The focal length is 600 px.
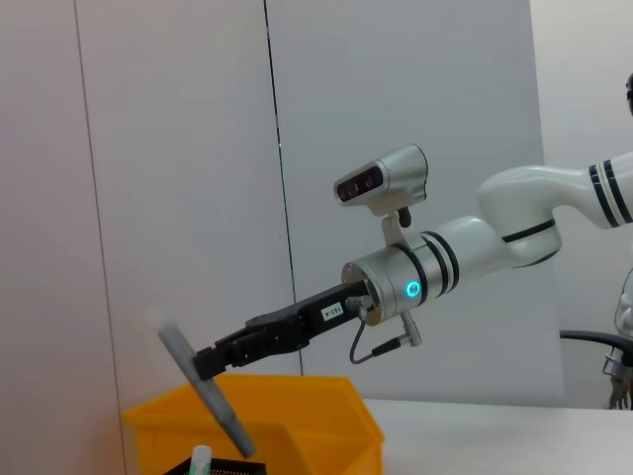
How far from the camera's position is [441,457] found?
2.300ft

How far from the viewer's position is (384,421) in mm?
843

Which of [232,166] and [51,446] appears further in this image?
[232,166]

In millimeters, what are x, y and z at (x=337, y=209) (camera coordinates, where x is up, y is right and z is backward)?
(49, 46, -972)

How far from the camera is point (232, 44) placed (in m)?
0.913

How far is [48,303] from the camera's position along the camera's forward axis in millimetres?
576

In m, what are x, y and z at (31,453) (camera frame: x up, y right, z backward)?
(-0.192, -0.250, -0.546)

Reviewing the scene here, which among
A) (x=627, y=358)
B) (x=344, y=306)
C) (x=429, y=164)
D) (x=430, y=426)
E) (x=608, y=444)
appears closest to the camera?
(x=344, y=306)

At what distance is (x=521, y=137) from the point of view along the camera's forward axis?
0.865m

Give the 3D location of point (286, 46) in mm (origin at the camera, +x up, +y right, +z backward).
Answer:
(319, -38, -994)

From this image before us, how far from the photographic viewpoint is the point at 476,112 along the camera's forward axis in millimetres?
885

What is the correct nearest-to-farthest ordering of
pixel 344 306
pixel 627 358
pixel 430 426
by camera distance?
1. pixel 344 306
2. pixel 430 426
3. pixel 627 358

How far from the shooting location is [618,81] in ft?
7.798

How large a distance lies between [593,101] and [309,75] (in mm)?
1846

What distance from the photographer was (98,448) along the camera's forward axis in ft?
2.016

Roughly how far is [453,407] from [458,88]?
46.5cm

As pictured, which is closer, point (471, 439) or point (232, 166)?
point (471, 439)

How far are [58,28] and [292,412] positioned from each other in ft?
1.531

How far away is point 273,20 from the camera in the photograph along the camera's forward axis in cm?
100.1

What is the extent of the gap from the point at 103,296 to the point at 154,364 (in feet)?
0.361

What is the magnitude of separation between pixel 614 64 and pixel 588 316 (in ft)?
3.287

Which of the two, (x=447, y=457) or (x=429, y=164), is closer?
(x=447, y=457)

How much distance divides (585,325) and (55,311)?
2.350 metres
